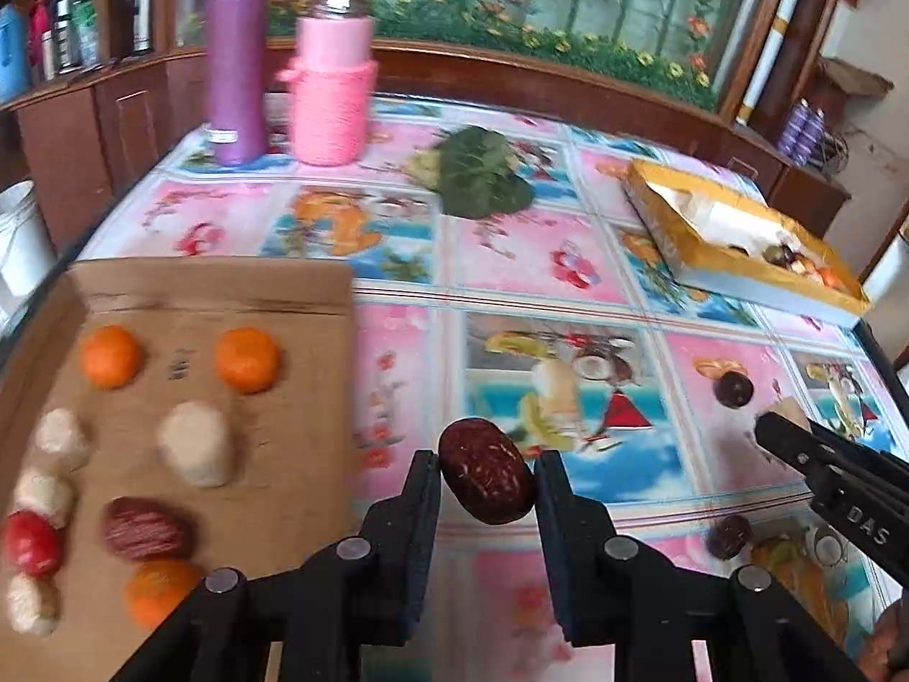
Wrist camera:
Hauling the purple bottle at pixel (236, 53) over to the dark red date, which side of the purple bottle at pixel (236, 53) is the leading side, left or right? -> right
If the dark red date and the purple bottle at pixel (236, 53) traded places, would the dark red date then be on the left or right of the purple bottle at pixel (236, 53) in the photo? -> left
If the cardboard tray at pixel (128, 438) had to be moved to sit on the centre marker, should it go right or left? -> right
